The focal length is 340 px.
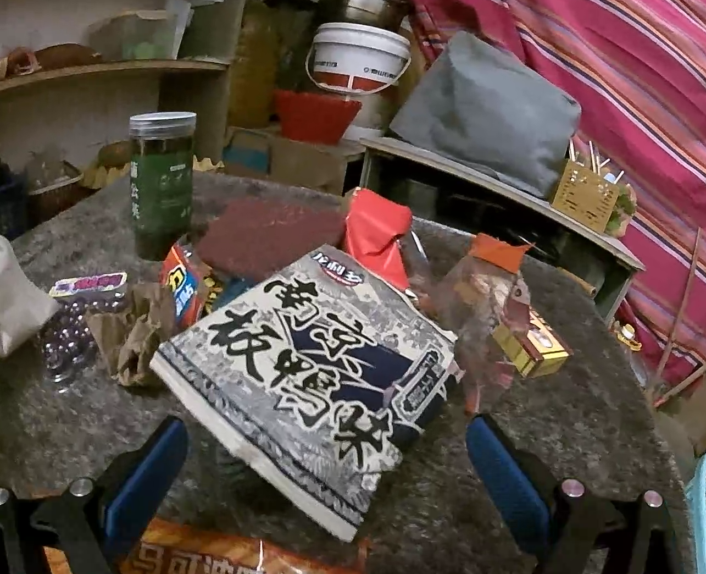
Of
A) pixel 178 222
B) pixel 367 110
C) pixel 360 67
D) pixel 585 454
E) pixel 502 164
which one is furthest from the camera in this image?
pixel 367 110

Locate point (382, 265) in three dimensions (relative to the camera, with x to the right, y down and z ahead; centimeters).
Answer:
(1.8, -1.3, 20.5)

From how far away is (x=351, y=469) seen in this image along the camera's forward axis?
100 mm

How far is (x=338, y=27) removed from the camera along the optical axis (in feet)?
2.532

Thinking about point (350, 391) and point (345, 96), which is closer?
point (350, 391)

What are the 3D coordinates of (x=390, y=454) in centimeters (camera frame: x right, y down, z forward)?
(1.4, 5.8, 10.7)

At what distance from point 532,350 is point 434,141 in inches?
31.29

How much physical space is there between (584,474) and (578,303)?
27.4 centimetres

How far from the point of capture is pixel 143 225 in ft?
0.811

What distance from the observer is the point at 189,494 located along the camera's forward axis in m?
0.116

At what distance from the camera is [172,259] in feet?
0.701

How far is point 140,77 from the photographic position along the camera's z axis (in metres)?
0.649

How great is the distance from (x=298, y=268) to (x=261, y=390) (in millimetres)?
67

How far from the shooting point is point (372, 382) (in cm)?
12.6

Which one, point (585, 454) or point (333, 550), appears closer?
point (333, 550)

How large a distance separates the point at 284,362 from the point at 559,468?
0.187m

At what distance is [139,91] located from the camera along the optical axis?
2.207 feet

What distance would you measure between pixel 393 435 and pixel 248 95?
3.167 feet

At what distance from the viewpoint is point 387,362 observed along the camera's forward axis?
0.454 feet

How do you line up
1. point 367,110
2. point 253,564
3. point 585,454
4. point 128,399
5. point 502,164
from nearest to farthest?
point 253,564 → point 128,399 → point 585,454 → point 502,164 → point 367,110

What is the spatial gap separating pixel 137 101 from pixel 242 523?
99.4 centimetres

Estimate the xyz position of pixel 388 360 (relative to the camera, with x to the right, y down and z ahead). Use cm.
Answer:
(1.5, 3.1, 13.9)
